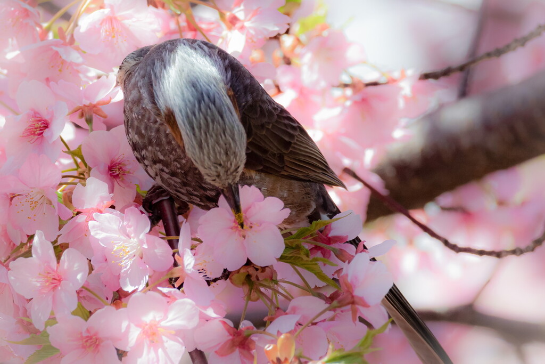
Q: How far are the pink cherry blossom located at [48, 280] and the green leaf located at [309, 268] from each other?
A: 9.0 cm.
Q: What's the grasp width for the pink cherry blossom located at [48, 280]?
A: 3.2 cm.
